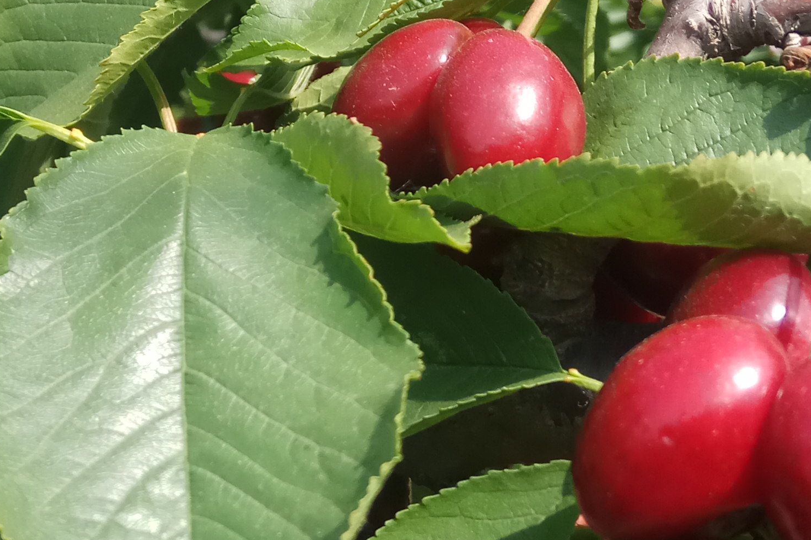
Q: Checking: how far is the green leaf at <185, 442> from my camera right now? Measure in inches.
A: 7.5 in.
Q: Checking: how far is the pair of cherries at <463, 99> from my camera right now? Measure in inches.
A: 8.7 in.
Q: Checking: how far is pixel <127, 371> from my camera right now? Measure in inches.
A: 7.8 in.
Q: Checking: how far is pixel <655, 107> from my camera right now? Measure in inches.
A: 8.9 in.
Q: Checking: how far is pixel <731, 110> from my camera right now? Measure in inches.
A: 8.7 in.
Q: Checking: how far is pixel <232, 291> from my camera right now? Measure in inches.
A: 8.1 in.
